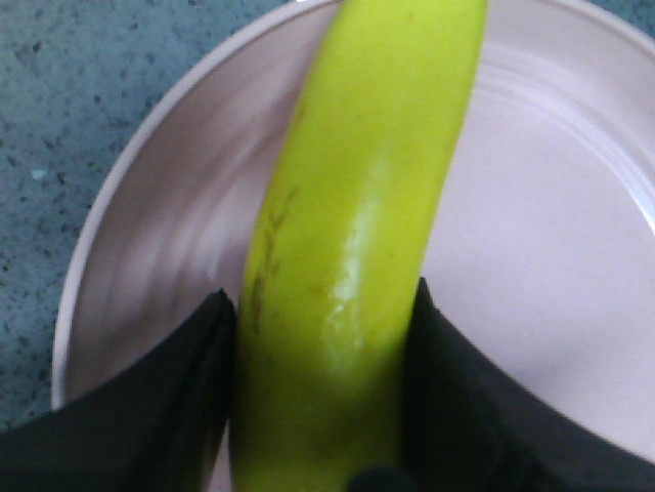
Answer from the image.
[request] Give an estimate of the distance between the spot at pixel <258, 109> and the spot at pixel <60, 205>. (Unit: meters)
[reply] 0.059 metres
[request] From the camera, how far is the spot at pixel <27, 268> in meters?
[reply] 0.133 metres
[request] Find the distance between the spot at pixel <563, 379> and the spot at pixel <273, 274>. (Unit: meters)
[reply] 0.098 metres
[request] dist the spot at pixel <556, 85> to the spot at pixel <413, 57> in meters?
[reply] 0.062 metres
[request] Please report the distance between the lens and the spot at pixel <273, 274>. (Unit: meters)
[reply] 0.103 metres
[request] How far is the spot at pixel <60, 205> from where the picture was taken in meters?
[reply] 0.136 metres
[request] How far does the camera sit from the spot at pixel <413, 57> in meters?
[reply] 0.109 metres
